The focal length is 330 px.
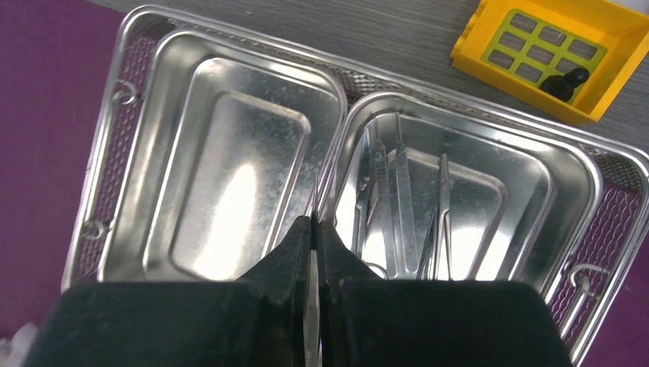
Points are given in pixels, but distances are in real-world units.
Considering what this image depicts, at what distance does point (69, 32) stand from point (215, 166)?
0.691 feet

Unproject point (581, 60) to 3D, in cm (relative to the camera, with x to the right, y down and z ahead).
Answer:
(18.3, -8.9, 22.9)

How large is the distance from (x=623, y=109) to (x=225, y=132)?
0.300 metres

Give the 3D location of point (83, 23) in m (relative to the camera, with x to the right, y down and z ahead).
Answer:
(-0.233, -0.162, 0.322)

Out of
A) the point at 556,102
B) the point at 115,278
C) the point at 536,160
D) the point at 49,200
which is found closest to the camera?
the point at 556,102

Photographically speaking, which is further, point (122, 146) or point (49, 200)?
point (49, 200)

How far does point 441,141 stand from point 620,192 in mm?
109

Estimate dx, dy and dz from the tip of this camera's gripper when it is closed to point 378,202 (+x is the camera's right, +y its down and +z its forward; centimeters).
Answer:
(4.9, -0.6, 11.4)

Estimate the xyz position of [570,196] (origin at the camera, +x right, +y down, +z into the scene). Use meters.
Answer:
(0.165, 0.006, 0.216)

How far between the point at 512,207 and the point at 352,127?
0.434 feet

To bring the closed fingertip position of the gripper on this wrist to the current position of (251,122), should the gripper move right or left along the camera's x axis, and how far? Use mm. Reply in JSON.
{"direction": "left", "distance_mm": 56}

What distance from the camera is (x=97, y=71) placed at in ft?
1.056

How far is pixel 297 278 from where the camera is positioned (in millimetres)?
82

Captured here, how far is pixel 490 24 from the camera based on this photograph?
0.239 meters

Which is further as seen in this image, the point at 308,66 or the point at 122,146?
the point at 122,146

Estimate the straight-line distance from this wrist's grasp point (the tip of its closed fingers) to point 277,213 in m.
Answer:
0.139

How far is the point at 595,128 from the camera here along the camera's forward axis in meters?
0.231

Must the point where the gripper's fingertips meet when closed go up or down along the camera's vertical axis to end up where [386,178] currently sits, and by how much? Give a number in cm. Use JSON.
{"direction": "up", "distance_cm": 2.5}

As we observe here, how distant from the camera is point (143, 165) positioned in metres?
0.281

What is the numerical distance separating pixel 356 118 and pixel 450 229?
0.369ft

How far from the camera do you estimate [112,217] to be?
0.874ft

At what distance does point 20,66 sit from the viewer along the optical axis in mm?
344

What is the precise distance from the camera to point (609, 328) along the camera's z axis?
238 mm

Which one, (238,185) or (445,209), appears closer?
(445,209)

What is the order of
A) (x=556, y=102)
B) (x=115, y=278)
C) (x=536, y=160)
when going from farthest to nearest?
1. (x=115, y=278)
2. (x=536, y=160)
3. (x=556, y=102)

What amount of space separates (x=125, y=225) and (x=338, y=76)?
0.220 m

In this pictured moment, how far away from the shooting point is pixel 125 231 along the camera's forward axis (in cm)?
28.8
